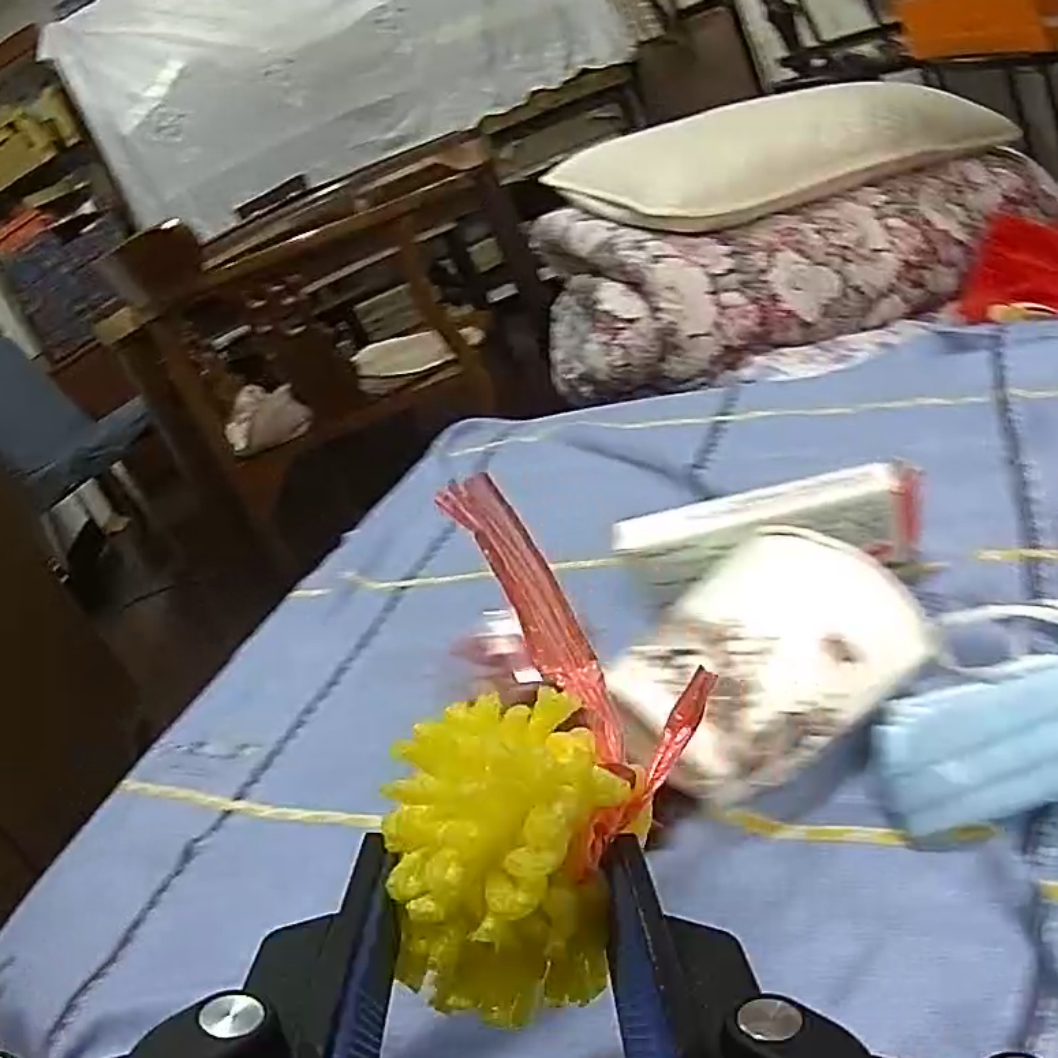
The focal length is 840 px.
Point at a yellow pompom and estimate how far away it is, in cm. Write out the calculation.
Location: (496, 800)
Endpoints: (507, 707), (507, 1025)
Apparent span = 1025 - 707 = 318 px
Physical span ≈ 4.7 cm
Depth = focal length · physical span / apparent span = 840 · 4.7 / 318 = 12.4 cm
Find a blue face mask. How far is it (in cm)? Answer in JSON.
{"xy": [1027, 732], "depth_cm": 17.2}
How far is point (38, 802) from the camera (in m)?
0.998
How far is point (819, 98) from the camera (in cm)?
99.6
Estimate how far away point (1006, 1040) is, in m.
0.148
